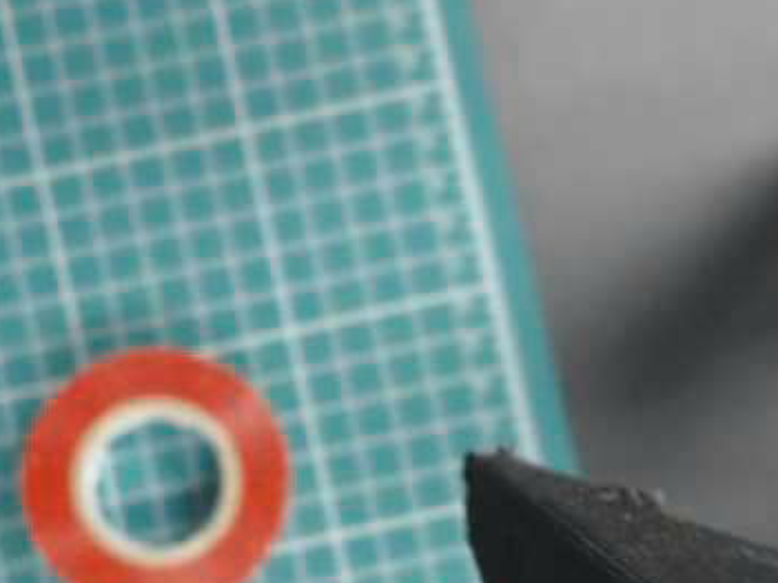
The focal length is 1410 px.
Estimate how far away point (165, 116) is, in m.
0.356
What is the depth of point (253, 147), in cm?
35.6
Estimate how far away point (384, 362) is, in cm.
35.2
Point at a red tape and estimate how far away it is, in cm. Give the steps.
Location: (134, 389)
Opposite edges: (62, 576), (251, 386)
Apparent size = √((251 - 62)² + (576 - 386)²) = 268 px
True size ≈ 6.3 cm
Depth = focal length · true size / apparent size = 1410 · 6.3 / 268 = 33.1 cm
